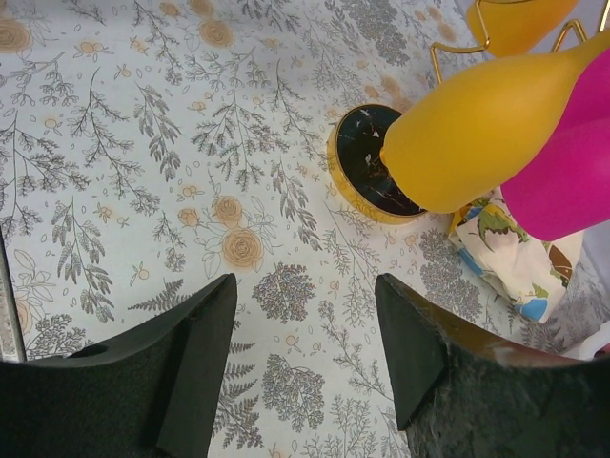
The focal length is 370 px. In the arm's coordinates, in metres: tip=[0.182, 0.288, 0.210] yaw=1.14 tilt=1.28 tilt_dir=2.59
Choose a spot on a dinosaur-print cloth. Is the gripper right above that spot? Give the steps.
Dinosaur-print cloth: pixel (528, 269)
Going straight down, the gripper lands at: (222, 335)
Error right in the image ~ 0.346 m
Error up in the image ~ 0.085 m
Image right, in the arm's axes = (cos(yaw), sin(yaw)) = (cos(1.14), sin(1.14)) = (0.418, 0.909)
Image up, in the arm's axes = (-sin(yaw), cos(yaw)) = (-0.909, 0.418)
Move = error right * image right + error up * image up = 0.346 * (0.418, 0.909) + 0.085 * (-0.909, 0.418) = (0.067, 0.350) m
Target = tip + move = (0.182, 0.288) + (0.067, 0.350) = (0.249, 0.638) m
Distance to move = sqrt(0.067**2 + 0.350**2) = 0.356 m
Lined up (within 0.02 m)? 0.356 >= 0.02, so no
